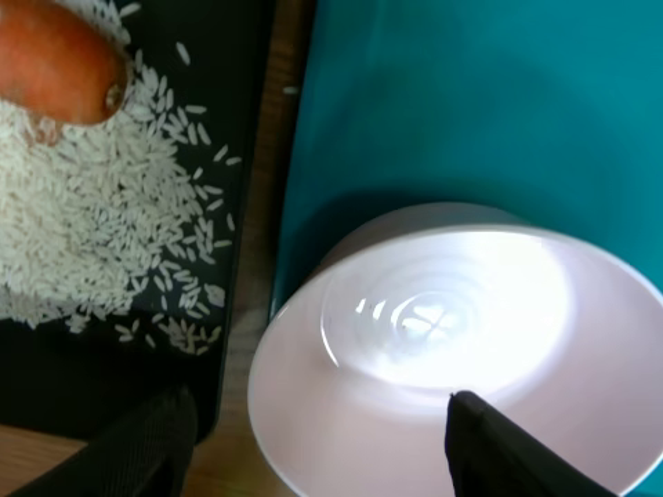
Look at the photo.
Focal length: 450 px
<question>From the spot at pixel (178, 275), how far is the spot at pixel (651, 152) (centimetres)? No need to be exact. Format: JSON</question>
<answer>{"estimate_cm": 16}</answer>
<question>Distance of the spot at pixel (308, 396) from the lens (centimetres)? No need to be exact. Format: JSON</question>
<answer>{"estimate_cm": 16}</answer>
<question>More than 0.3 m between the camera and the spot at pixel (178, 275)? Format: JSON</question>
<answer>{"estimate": false}</answer>
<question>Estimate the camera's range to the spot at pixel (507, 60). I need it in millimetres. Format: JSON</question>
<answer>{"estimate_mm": 128}</answer>
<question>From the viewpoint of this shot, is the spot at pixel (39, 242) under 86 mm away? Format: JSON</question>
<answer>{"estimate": false}</answer>
